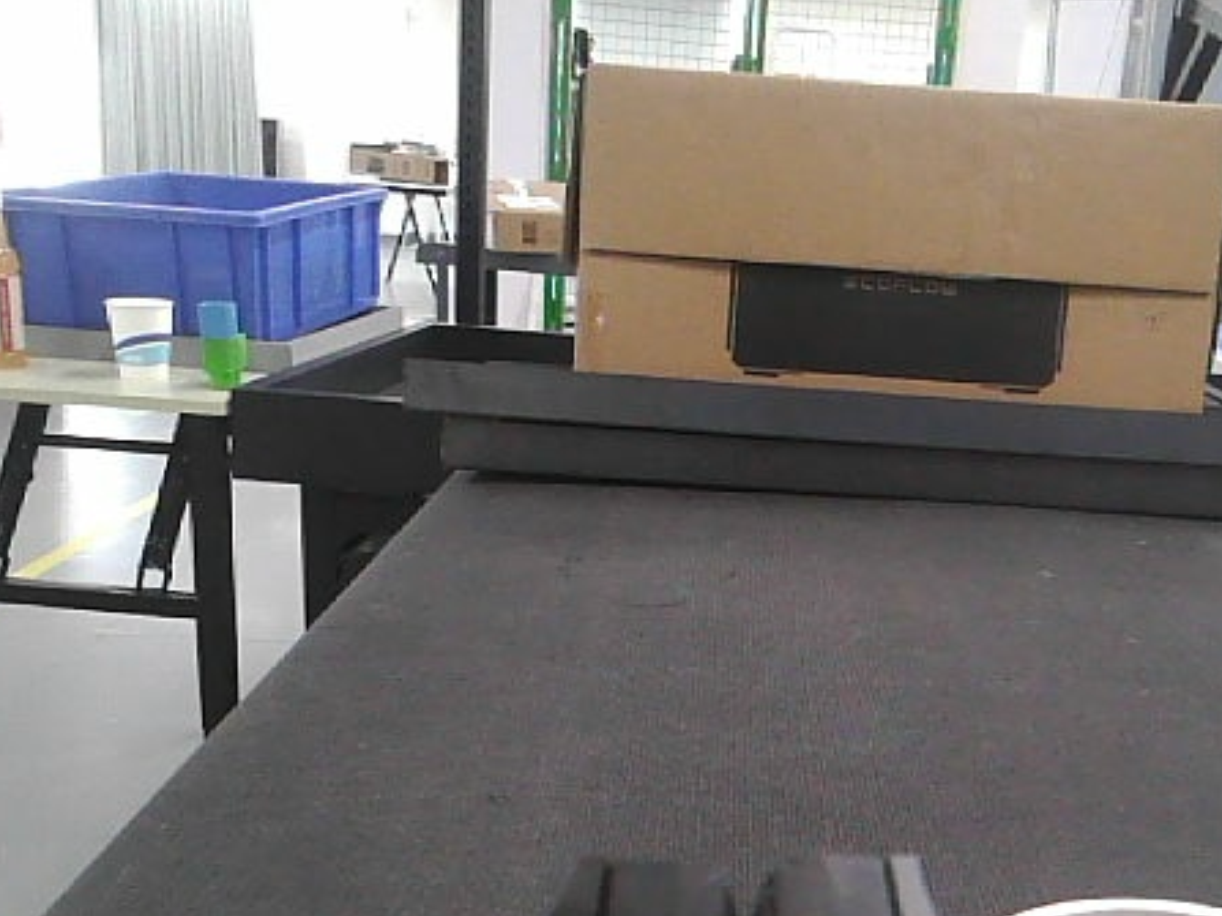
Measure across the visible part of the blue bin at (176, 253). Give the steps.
True size ≈ 42.1 cm
Opposite edges: (12, 244), (377, 266)
Apparent size = √((377 - 12)² + (266 - 244)²) = 366 px
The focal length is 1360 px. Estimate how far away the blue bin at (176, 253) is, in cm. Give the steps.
Distance = focal length × true size / apparent size = 1360 × 42.1 / 366 = 156.4 cm
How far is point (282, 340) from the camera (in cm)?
148.2
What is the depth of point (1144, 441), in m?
0.938
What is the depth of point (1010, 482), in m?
0.954
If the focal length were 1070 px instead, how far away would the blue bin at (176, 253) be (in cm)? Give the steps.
Distance = focal length × true size / apparent size = 1070 × 42.1 / 366 = 123.1 cm
